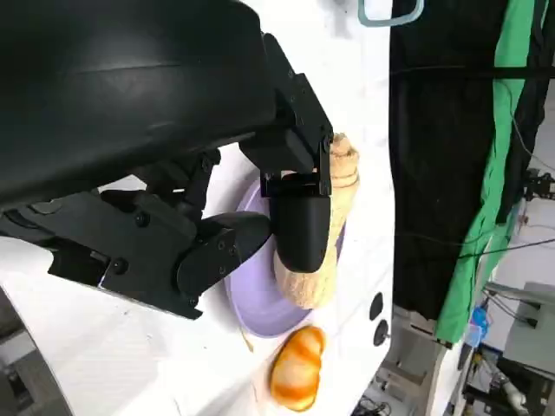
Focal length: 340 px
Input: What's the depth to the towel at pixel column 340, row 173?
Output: ~11.1 inches.
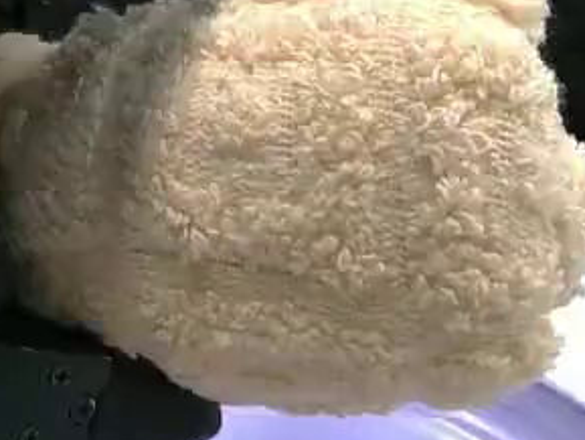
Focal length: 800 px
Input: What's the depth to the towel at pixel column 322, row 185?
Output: ~3.4 inches.
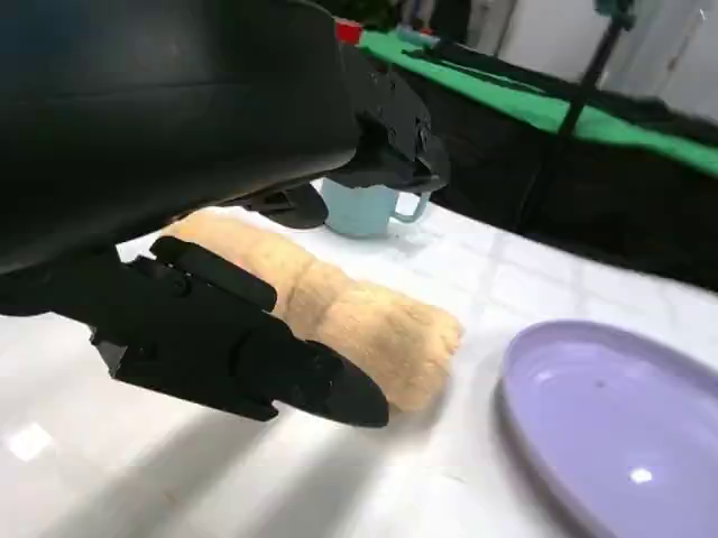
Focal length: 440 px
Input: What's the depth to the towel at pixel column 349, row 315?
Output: ~9.5 inches.
